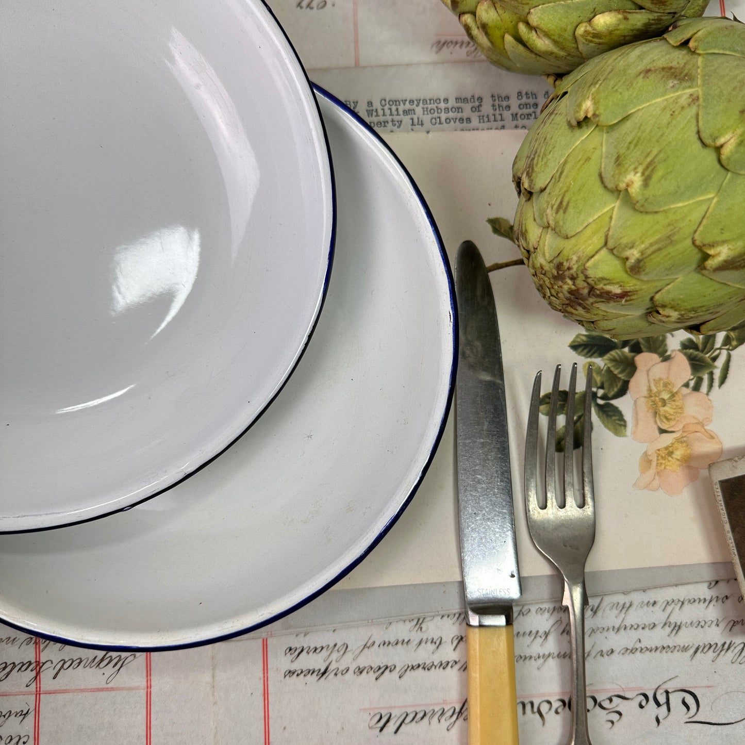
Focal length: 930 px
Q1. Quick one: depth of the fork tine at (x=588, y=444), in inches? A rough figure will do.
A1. 13 in

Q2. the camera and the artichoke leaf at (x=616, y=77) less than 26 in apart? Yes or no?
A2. yes

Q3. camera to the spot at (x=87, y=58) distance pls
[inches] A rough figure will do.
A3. 12 in

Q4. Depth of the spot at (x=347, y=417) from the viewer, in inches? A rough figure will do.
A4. 12 in

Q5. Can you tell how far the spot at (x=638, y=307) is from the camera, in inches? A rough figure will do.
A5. 11 in

